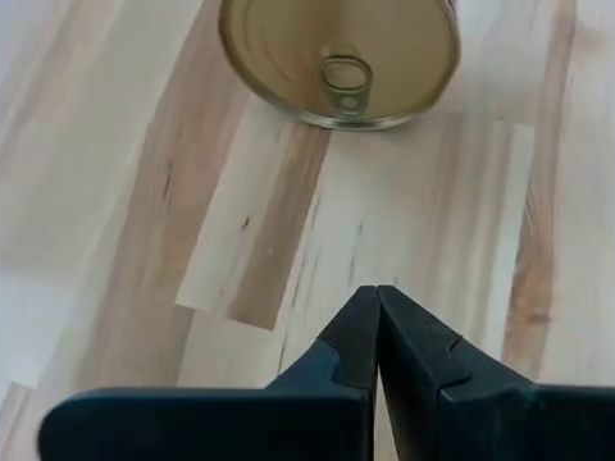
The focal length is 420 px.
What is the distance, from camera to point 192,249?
0.19m

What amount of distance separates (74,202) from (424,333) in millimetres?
185

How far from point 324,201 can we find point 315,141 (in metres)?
0.03

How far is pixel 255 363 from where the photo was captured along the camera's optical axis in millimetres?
168

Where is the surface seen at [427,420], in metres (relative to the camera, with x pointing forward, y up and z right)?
(0.062, -0.029, 0.019)

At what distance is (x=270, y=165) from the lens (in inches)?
7.54

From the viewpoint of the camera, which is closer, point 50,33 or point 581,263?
point 581,263

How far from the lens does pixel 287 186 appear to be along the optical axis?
0.614 ft

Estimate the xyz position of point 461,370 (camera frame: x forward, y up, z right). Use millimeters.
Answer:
(60, -21, 23)

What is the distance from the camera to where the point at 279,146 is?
0.19 m

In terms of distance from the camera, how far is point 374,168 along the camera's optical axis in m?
0.18

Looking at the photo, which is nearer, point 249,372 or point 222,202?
point 249,372

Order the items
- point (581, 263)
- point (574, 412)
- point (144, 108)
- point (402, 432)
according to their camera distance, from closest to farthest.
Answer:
point (574, 412)
point (402, 432)
point (581, 263)
point (144, 108)

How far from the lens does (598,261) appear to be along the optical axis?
15.6cm

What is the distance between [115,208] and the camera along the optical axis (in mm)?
198

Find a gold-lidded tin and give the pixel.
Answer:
[340, 58]

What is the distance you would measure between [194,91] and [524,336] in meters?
0.19

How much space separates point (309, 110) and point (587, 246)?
13.2 cm
